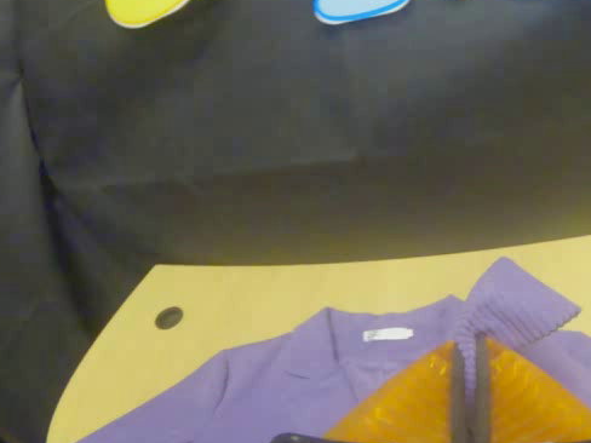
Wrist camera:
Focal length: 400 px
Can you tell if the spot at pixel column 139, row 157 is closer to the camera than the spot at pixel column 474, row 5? no
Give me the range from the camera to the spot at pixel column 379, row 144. About 43cm from the camera.
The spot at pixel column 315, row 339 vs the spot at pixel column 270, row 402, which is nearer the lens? The nearer one is the spot at pixel column 270, row 402.
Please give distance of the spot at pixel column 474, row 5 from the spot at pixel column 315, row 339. Straight line: 44cm.
